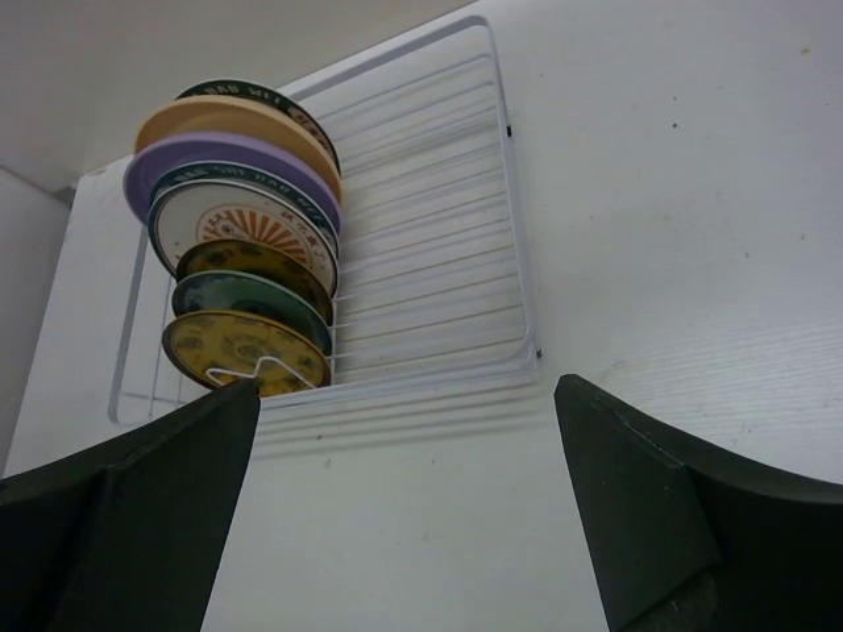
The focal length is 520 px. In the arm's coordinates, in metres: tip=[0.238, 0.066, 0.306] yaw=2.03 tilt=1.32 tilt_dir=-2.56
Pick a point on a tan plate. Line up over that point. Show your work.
Tan plate: at (212, 341)
Going straight down, the gripper lands at: (586, 484)
Gap right in the picture ≈ -0.283 m
Gap up in the picture ≈ 0.123 m
Picture right, in the arm's axes = (cos(yaw), sin(yaw)) = (cos(2.03), sin(2.03)) = (-0.443, 0.896)
Picture up, in the arm's axes = (-sin(yaw), cos(yaw)) = (-0.896, -0.443)
Move = gap right × picture right + gap up × picture up = -0.283 × (-0.443, 0.896) + 0.123 × (-0.896, -0.443) = (0.015, -0.308) m
New position = tip + move = (0.238, 0.066) + (0.015, -0.308) = (0.253, -0.242) m
Length of the move = √(0.015² + (-0.308)²) = 0.308 m
Lined up to begin with (within 0.02 m)? 0.308 ≥ 0.02, so no
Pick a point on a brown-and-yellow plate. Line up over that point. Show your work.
Brown-and-yellow plate: at (258, 260)
Going straight down, the gripper lands at: (586, 484)
Gap right in the picture ≈ -0.241 m
Gap up in the picture ≈ 0.195 m
Picture right, in the arm's axes = (cos(yaw), sin(yaw)) = (cos(2.03), sin(2.03)) = (-0.443, 0.896)
Picture up, in the arm's axes = (-sin(yaw), cos(yaw)) = (-0.896, -0.443)
Move = gap right × picture right + gap up × picture up = -0.241 × (-0.443, 0.896) + 0.195 × (-0.896, -0.443) = (-0.068, -0.302) m
New position = tip + move = (0.238, 0.066) + (-0.068, -0.302) = (0.170, -0.236) m
Length of the move = √((-0.068)² + (-0.302)²) = 0.310 m
Lined up to begin with (within 0.02 m)? 0.310 ≥ 0.02, so no
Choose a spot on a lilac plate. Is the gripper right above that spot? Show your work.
Lilac plate: at (179, 150)
Going straight down, the gripper lands at: (586, 484)
Gap right in the picture ≈ -0.254 m
Gap up in the picture ≈ 0.254 m
Picture right, in the arm's axes = (cos(yaw), sin(yaw)) = (cos(2.03), sin(2.03)) = (-0.443, 0.896)
Picture up, in the arm's axes = (-sin(yaw), cos(yaw)) = (-0.896, -0.443)
Move = gap right × picture right + gap up × picture up = -0.254 × (-0.443, 0.896) + 0.254 × (-0.896, -0.443) = (-0.115, -0.340) m
New position = tip + move = (0.238, 0.066) + (-0.115, -0.340) = (0.123, -0.274) m
Length of the move = √((-0.115)² + (-0.340)²) = 0.359 m
Lined up (within 0.02 m)? 0.359 ≥ 0.02, so no
